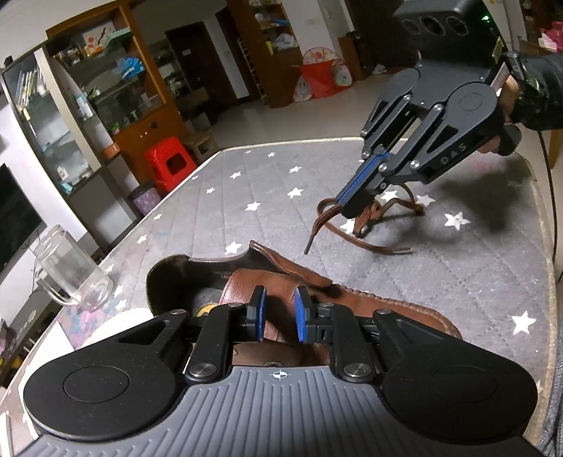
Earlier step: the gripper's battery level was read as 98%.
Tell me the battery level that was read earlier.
98%
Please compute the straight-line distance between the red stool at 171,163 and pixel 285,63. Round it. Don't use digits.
Two hundred forty-three centimetres.
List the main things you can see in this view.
Brown bag, glass mug, patterned tabletop, robot grippers, cabinets, red stool
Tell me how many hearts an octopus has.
An octopus has three hearts.
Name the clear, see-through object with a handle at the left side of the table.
It is a glass mug.
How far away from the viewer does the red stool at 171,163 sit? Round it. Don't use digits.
Two hundred nine centimetres.
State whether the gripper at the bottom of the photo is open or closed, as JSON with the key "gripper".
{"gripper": "open"}
